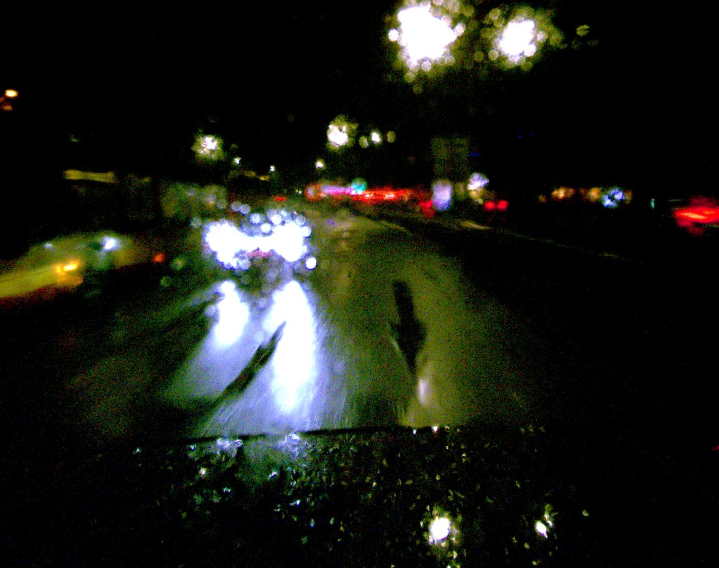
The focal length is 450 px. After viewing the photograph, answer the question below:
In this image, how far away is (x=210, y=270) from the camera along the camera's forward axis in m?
12.2

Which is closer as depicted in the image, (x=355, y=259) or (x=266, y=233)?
(x=266, y=233)

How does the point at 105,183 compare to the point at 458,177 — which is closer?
the point at 105,183

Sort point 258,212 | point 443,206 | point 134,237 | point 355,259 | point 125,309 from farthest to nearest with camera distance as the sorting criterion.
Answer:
point 443,206 → point 355,259 → point 258,212 → point 134,237 → point 125,309

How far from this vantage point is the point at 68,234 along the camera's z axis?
25.2 feet

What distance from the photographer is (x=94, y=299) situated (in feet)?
26.0

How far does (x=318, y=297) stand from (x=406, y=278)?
7.67 ft

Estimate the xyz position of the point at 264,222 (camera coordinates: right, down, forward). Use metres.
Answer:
(-2.67, -1.76, 12.62)

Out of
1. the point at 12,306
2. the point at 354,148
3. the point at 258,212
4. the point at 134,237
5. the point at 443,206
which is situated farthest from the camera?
the point at 354,148

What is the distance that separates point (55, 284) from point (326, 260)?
282 inches

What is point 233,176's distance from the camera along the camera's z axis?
15.4 meters

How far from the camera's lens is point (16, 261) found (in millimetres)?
6259

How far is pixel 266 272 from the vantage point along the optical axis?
10370 millimetres

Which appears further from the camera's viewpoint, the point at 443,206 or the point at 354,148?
the point at 354,148

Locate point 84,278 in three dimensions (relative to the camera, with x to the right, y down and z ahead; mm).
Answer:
(-4504, -137, 7722)

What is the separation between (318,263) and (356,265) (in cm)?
123

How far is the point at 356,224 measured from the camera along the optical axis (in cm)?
3249

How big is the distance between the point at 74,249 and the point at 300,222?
437 cm

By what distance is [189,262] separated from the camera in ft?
38.8

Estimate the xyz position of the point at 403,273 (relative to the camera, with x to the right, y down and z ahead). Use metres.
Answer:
(1.03, -0.26, 10.56)

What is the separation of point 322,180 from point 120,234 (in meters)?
68.2

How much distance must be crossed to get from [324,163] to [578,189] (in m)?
33.0

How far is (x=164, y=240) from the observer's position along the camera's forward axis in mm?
10349
